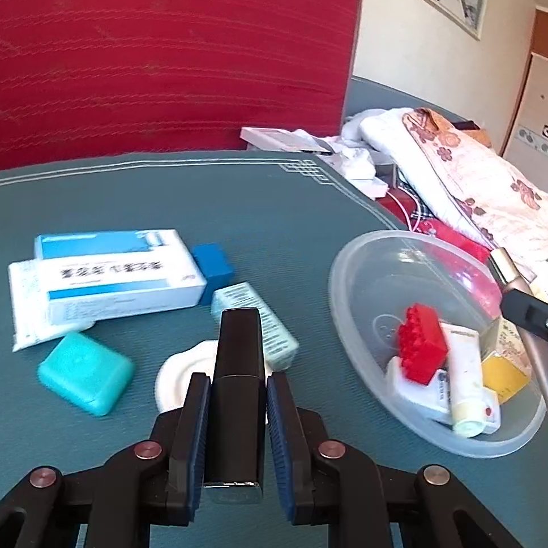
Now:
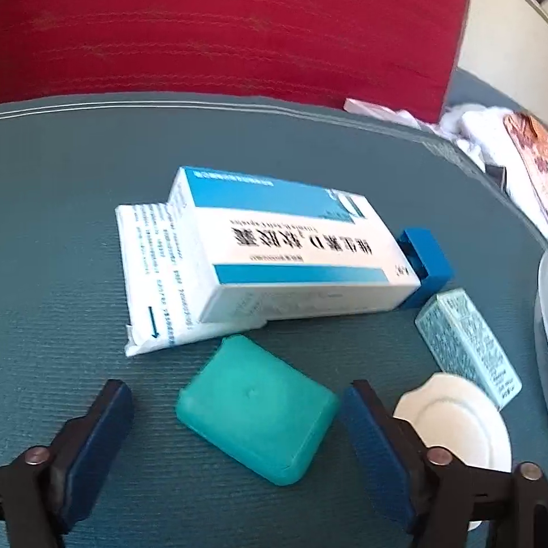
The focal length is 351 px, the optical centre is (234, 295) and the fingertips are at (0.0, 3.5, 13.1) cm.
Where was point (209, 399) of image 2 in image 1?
[53, 367]
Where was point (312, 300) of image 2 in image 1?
[115, 305]
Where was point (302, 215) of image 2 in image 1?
[112, 253]
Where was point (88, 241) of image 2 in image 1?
out of view
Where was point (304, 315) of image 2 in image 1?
[119, 314]
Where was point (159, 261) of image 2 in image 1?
[31, 294]
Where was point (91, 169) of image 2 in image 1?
out of view
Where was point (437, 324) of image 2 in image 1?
[217, 309]
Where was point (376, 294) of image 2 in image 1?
[163, 295]
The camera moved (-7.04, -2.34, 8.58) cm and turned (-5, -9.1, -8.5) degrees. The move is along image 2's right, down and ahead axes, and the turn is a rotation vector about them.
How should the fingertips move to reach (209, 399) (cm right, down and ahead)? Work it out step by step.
Same point in image 1: (53, 367)
Lens distortion: too large to triangulate
Depth by eye ≈ 11.2 cm
Right of the camera = (x - centre x) * depth / focal length = (209 - 234) * 11.2 / 351 = -0.8 cm
Down from the camera = (y - centre y) * depth / focal length = (399 - 295) * 11.2 / 351 = 3.3 cm
From the fingertips = (right, down, depth) - fingertips = (-0.8, 3.3, 11.2) - (0.0, 3.5, 13.1) = (-0.8, -0.2, -1.9) cm
Between the fingers? yes
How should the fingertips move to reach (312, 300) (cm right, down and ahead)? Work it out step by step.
Same point in image 1: (115, 305)
Lens distortion: small
With the camera's turn undone = (115, 305) rotated by (5, 9.1, 8.5) degrees = (176, 262)
Disparity in x = 176 - 312 = -136 px
Pixels from centre = 176 - 234 = -58 px
Depth = (focal length * move right - pixels from centre * move ahead) / disparity = (351 * (-7.04) - (-58) * 8.58) / (-136) = (-2471.04 - (-497.64)) / (-136) = -1973.4 / (-136) = 14.5 cm
Right of the camera = (x - centre x) * depth / focal length = (312 - 234) * 14.5 / 351 = 3.2 cm
Down from the camera = (y - centre y) * depth / focal length = (300 - 295) * 14.5 / 351 = 0.2 cm
From the fingertips = (right, down, depth) - fingertips = (3.2, 0.2, 14.5) - (0.0, 3.5, 13.1) = (3.2, -3.3, 1.4) cm
Between the fingers? no
